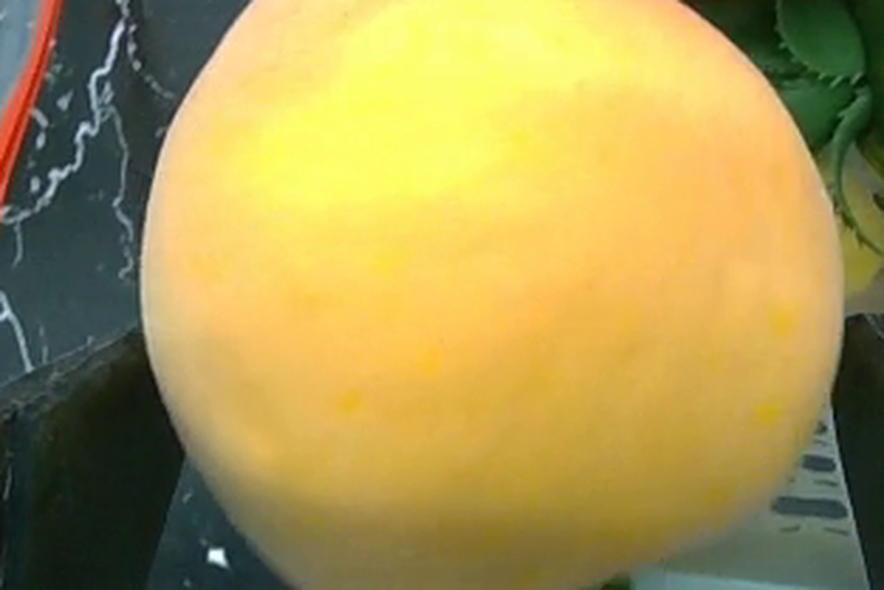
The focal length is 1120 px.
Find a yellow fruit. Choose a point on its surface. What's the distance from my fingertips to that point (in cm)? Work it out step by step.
Where the fingertips would meet: at (514, 336), depth ≈ 14.9 cm
Yellow fruit: at (492, 187), depth ≈ 9.9 cm
Ahead = object depth − fingertip depth = 9.9 − 14.9 = -5.0 cm
Right of the fingertips ≈ 0.1 cm
Down from the fingertips ≈ -1.9 cm
Distance = √(ahead² + right² + down²) = √((-5.0)² + 0.1² + (-1.9)²) = 5.3 cm
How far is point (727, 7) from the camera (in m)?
0.17
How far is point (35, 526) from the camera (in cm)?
10.1
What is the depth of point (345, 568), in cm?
10.8
